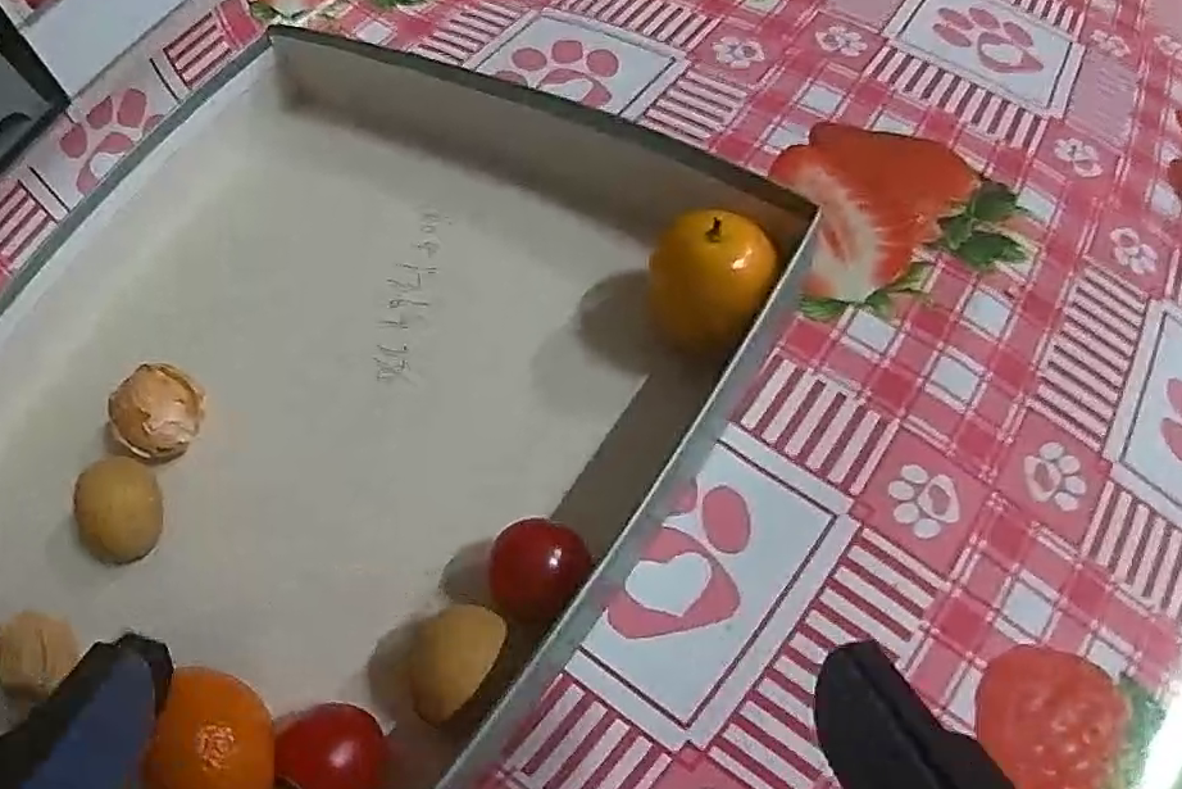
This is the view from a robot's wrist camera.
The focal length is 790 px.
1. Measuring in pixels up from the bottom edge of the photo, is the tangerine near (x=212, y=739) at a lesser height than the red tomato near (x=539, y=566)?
yes
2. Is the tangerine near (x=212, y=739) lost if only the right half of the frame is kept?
yes
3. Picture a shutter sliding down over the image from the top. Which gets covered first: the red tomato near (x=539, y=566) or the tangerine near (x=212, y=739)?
the red tomato
